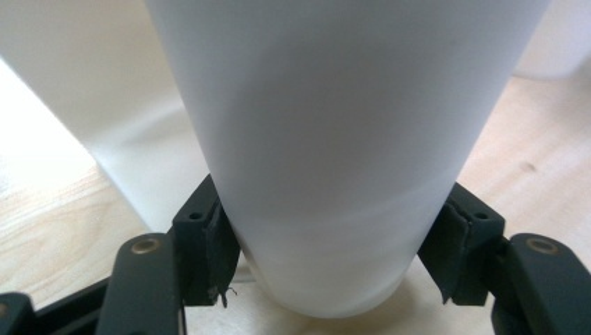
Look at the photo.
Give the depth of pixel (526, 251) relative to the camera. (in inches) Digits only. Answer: 2.4
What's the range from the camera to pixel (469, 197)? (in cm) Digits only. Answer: 7.8
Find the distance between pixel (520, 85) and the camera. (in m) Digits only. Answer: 0.177
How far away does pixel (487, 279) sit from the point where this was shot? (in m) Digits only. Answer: 0.070
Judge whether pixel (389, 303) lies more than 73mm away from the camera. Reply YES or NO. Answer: YES
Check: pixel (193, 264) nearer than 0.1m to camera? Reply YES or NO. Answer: YES
